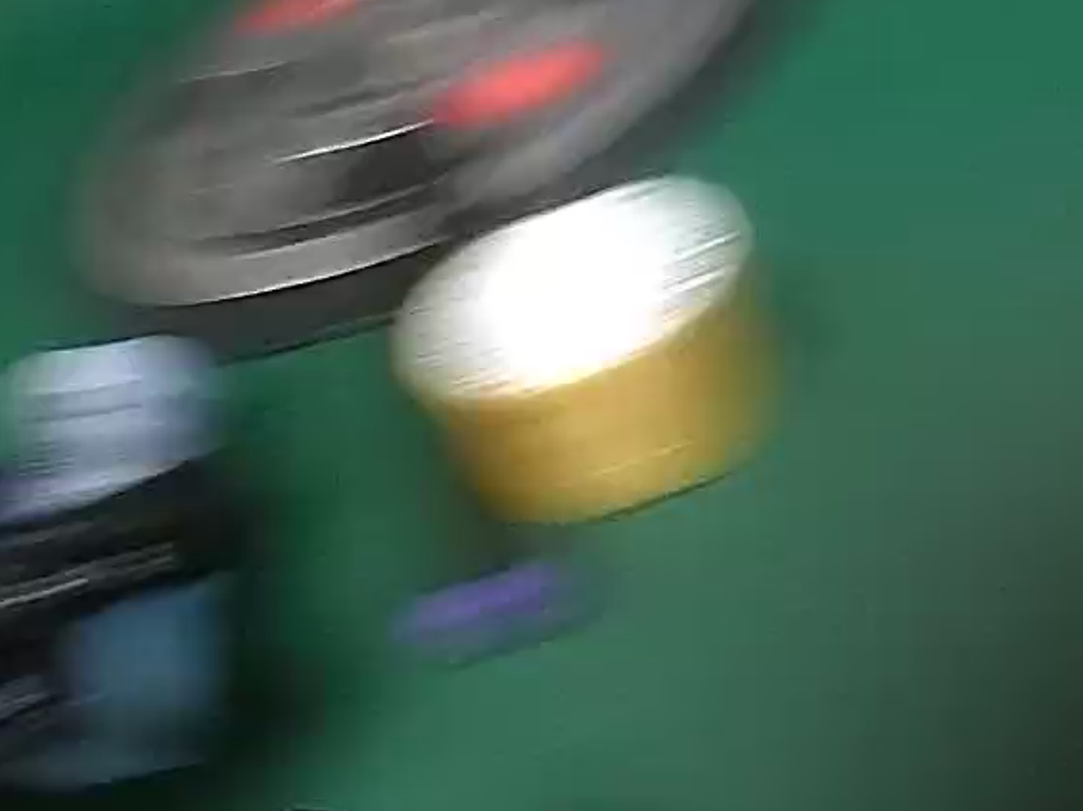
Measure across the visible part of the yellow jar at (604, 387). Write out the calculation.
Physical span ≈ 5.0 cm
Opposite edges: (543, 214), (647, 507)
Apparent span = sqrt((647 - 543)^2 + (507 - 214)^2) = 311 px
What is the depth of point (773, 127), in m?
0.23
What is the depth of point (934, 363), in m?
0.19
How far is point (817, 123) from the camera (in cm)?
23.2
